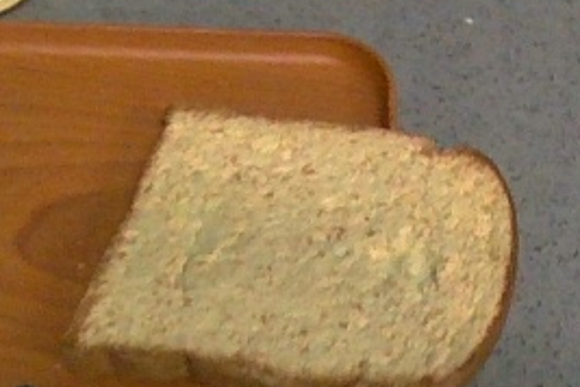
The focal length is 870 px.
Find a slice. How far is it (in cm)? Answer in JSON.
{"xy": [296, 264], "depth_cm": 29.8}
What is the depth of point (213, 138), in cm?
33.9
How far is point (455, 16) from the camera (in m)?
0.422
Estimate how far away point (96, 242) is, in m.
0.334
